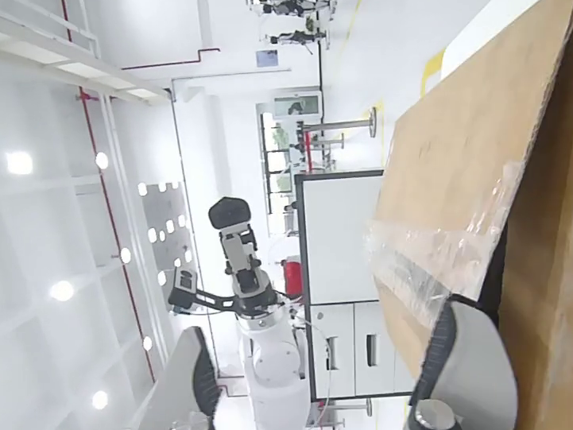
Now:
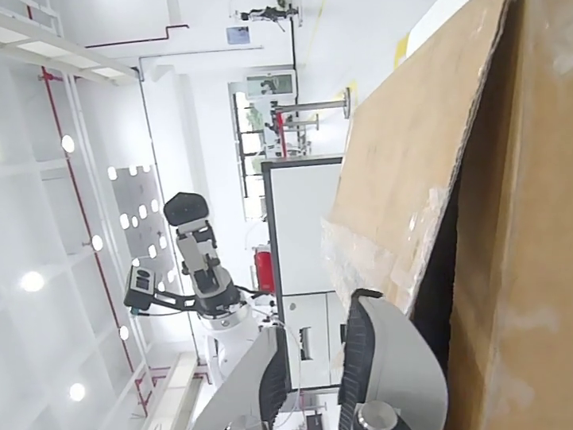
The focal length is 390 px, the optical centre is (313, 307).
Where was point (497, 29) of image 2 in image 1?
[570, 23]
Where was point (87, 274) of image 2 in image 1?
[114, 286]
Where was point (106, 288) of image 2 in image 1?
[132, 300]
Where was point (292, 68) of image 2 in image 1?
[318, 89]
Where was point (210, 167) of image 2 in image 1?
[236, 184]
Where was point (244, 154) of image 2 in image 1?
[269, 172]
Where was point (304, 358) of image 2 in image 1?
[330, 367]
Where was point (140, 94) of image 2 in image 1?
[171, 114]
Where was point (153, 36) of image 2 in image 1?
[186, 58]
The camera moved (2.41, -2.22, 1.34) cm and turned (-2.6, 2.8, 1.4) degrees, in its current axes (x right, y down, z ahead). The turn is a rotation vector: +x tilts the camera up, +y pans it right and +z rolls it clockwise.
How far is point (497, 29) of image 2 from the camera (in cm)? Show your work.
Match in image 1: (570, 23)
Lens distortion: too large to triangulate
Depth ≈ 11.0 cm
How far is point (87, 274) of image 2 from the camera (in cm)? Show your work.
Match in image 1: (114, 286)
Lens distortion: small
With the camera's turn undone = (114, 286) rotated by (2.6, -2.8, -1.4) degrees = (88, 273)
Parallax in x = 88 - 87 = 1 px, too small to triangulate
Depth ≈ 565.1 cm
